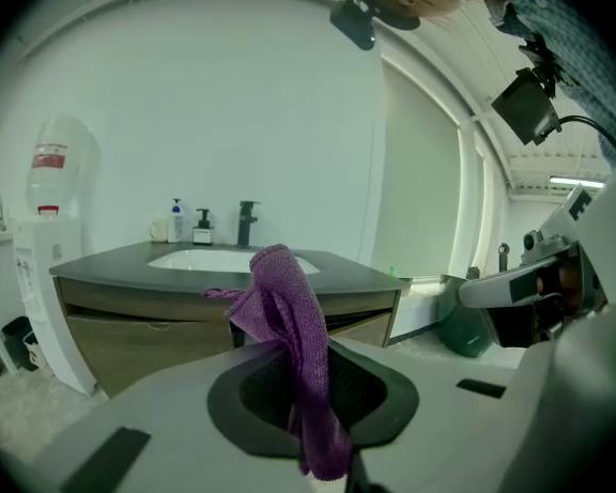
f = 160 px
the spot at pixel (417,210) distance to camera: 1.202 m.
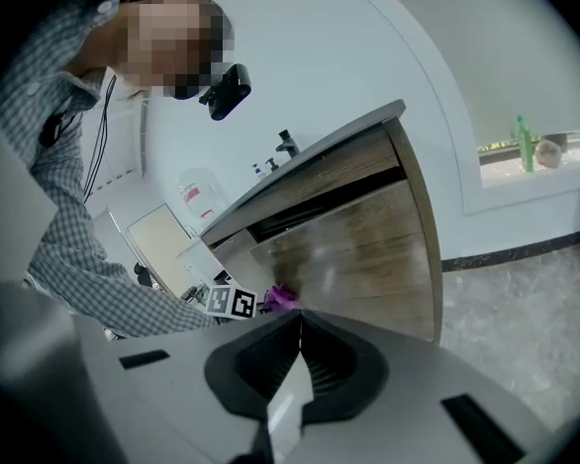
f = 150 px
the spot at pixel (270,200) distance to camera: 0.297 m.
